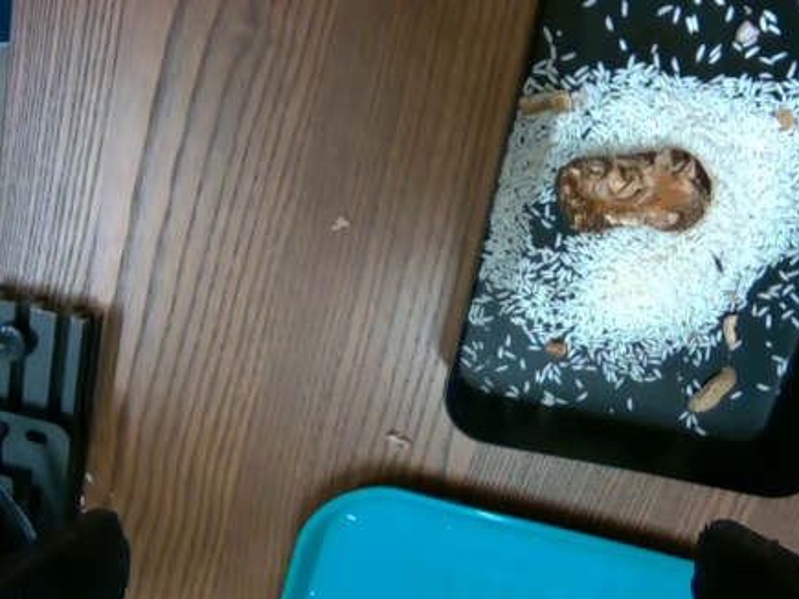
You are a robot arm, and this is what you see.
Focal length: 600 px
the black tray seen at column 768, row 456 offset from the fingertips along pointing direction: 0.177 m.
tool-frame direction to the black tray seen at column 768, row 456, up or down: Down.
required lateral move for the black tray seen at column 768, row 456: Right.
